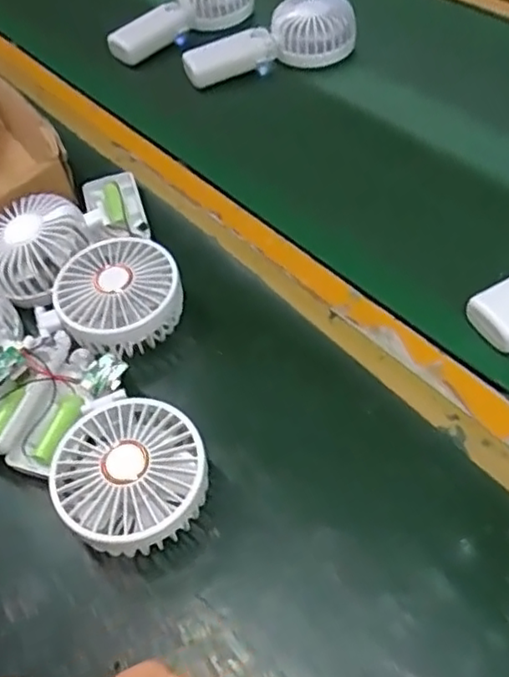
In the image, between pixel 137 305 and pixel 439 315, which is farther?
pixel 439 315

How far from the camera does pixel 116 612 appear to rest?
357 mm

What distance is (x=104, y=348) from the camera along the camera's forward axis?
431mm

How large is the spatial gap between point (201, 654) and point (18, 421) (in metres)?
0.179

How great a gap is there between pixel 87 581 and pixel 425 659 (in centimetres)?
18.8

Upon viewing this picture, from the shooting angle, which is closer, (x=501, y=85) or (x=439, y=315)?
(x=439, y=315)

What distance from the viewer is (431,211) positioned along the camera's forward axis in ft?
1.951

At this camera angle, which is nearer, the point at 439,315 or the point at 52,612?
the point at 52,612

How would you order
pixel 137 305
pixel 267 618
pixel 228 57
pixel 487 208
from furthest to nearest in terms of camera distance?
pixel 228 57 > pixel 487 208 > pixel 137 305 > pixel 267 618

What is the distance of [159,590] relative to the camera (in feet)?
1.184

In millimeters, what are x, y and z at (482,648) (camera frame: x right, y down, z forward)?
(116, 158, 332)

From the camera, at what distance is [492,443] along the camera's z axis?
39.4 cm

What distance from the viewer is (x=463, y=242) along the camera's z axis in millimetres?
597

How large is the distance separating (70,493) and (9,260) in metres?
0.203

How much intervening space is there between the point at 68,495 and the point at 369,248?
39.0cm

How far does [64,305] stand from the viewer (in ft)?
1.456

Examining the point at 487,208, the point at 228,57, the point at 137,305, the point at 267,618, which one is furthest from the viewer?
the point at 228,57

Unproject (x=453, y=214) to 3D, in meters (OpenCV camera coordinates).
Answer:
(0.180, -0.112, 0.590)

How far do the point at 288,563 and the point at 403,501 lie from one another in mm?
76

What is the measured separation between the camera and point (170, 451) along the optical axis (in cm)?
36.8

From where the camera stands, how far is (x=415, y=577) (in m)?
0.352

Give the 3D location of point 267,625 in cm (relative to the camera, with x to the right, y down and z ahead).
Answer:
(0.7, 15.5, 34.9)

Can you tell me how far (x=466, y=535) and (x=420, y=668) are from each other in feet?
0.245
